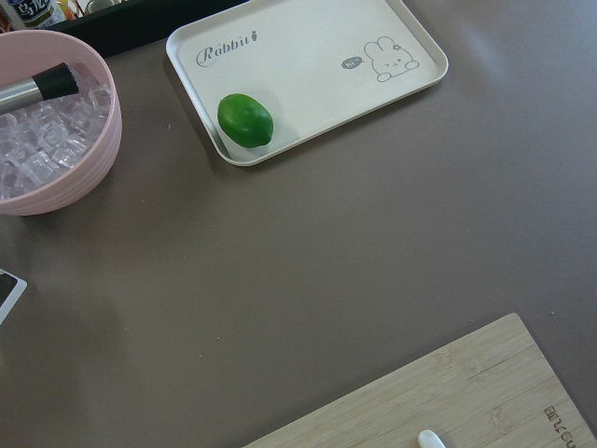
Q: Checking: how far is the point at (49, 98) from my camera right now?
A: 17 inches
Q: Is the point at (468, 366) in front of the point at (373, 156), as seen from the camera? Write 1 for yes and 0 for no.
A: 1
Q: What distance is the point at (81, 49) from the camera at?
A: 17 inches
